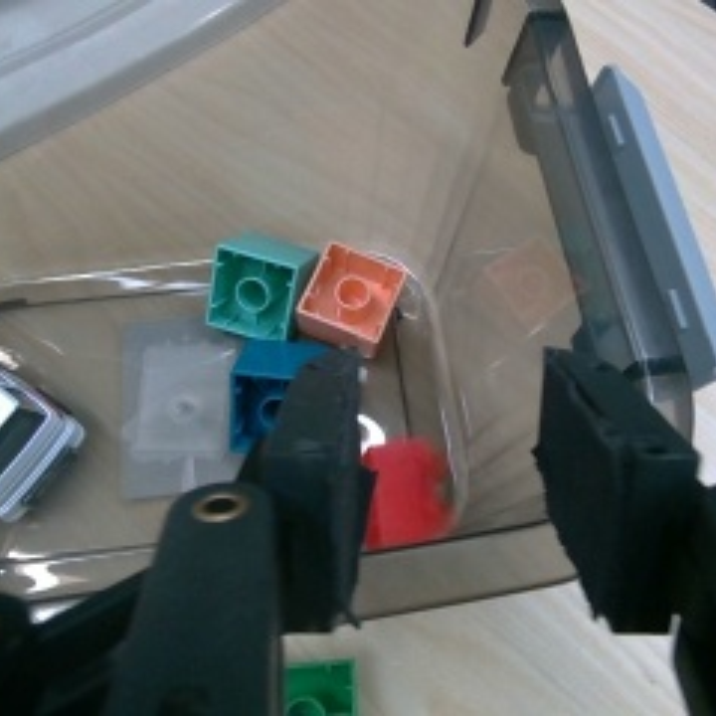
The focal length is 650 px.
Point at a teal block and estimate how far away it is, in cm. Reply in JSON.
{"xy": [264, 267], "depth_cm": 23.9}
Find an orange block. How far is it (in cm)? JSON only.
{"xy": [356, 284], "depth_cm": 24.1}
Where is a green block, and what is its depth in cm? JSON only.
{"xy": [323, 678], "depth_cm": 19.5}
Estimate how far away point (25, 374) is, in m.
0.244
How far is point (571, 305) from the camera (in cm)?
15.3
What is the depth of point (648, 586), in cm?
7.4
